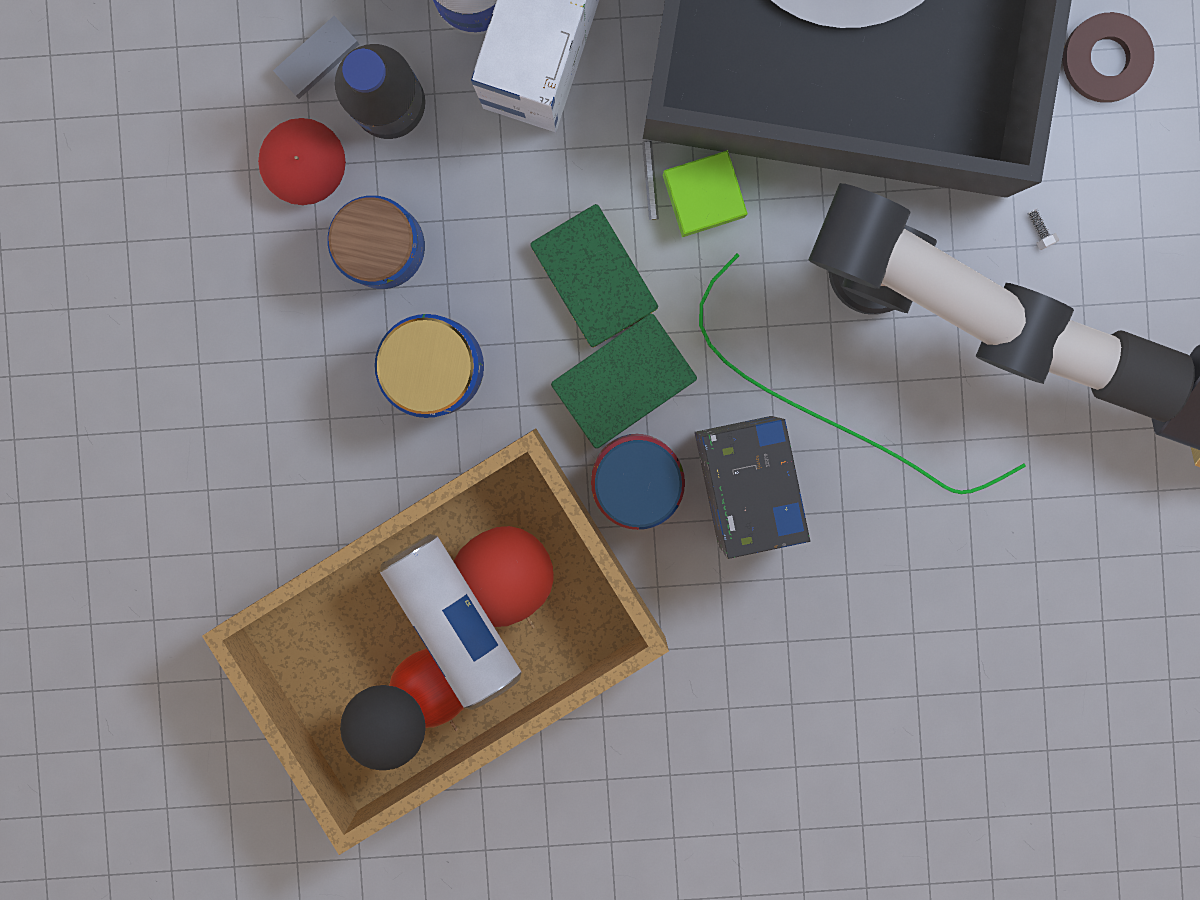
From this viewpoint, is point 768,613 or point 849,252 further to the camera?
point 768,613

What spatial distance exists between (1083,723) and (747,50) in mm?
613

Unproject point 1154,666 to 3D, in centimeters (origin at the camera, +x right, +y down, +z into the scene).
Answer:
(45.3, 17.7, 217.4)

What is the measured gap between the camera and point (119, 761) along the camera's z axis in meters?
2.177

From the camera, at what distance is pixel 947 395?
7.114ft

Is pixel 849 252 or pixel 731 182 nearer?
pixel 849 252

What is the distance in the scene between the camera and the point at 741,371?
216.6 centimetres

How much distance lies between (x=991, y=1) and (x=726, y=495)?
0.480 m

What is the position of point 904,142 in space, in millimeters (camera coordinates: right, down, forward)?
(247, -249, 2160)

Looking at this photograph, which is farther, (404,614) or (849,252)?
(404,614)

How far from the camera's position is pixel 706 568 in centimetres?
217.2

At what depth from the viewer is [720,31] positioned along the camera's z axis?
2.157 meters

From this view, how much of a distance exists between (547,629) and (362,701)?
18.1 centimetres

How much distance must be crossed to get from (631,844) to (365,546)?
34.7 centimetres

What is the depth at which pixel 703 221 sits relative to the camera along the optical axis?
2111mm

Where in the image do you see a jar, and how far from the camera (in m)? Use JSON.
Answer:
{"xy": [637, 481], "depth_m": 2.064}

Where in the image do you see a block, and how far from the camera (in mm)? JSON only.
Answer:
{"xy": [704, 193], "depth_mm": 2111}

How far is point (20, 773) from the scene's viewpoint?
2.177 m

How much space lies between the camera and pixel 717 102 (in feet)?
7.083
